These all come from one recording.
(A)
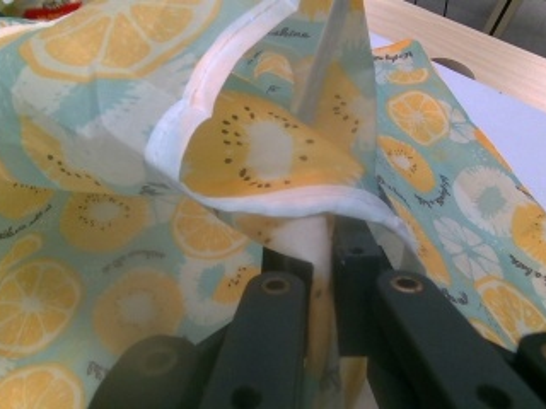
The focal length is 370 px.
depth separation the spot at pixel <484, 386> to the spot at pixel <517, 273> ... 0.150 metres
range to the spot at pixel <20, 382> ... 0.154 metres
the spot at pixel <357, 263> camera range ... 0.078 metres
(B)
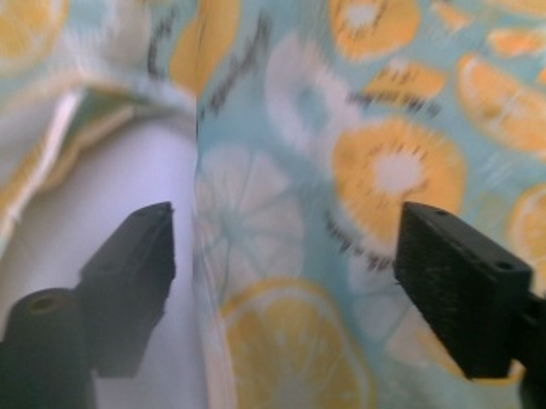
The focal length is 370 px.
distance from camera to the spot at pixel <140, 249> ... 0.075 metres
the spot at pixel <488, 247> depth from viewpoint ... 0.075 metres
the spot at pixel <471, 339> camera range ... 0.073 metres
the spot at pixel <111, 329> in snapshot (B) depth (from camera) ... 0.066 metres
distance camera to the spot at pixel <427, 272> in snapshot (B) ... 0.087 metres
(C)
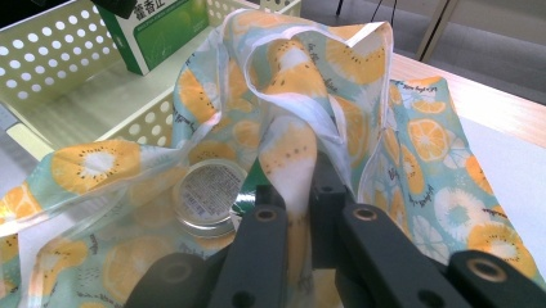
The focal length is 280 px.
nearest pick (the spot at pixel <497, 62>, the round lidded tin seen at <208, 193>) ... the round lidded tin seen at <208, 193>
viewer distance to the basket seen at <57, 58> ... 0.317 metres
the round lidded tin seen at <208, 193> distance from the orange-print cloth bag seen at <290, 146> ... 0.135 metres
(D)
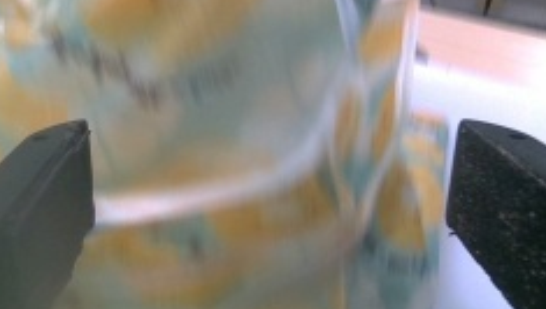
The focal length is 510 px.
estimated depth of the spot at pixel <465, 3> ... 1.566 metres
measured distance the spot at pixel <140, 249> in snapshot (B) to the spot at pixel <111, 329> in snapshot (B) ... 0.016 metres
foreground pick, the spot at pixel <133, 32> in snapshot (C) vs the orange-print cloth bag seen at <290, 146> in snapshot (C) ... the orange-print cloth bag seen at <290, 146> in snapshot (C)
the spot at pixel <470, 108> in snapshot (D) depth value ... 0.380 metres
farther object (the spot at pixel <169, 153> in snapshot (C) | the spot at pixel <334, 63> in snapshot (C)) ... the spot at pixel <169, 153> in snapshot (C)
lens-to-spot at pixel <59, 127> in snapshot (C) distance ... 0.305 metres
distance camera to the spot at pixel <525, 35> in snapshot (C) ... 1.117 metres
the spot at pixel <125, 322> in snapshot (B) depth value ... 0.068 metres
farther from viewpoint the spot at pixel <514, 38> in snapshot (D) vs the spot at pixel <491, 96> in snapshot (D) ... the spot at pixel <514, 38> in snapshot (D)
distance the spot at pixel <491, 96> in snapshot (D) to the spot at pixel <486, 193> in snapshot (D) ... 0.326 metres
